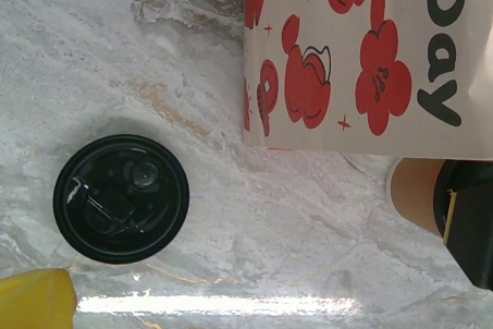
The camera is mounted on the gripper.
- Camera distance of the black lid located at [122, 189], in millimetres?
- Looks like 312mm.
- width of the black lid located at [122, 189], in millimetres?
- Approximately 89mm.
